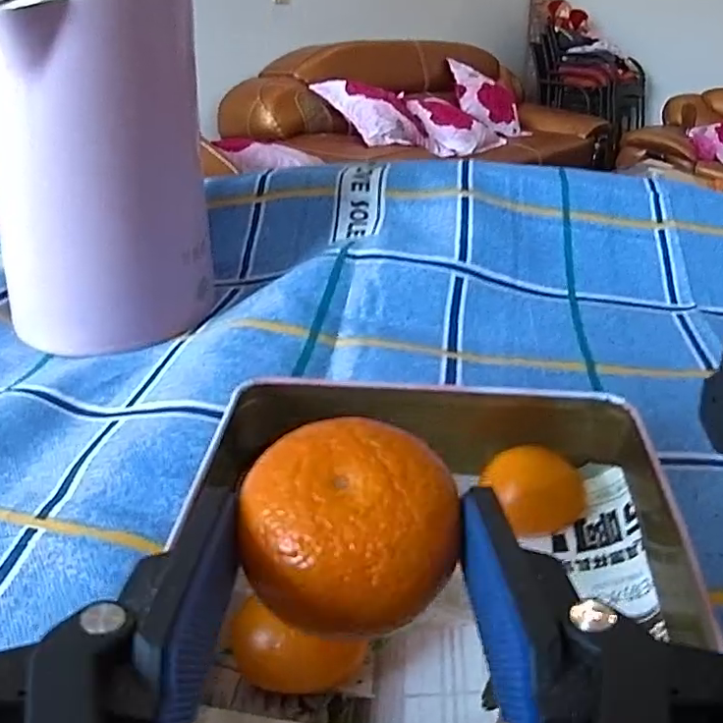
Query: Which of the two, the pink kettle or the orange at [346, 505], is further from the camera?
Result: The pink kettle is further.
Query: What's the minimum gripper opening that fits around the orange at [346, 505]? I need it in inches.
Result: My estimate is 1.6 inches.
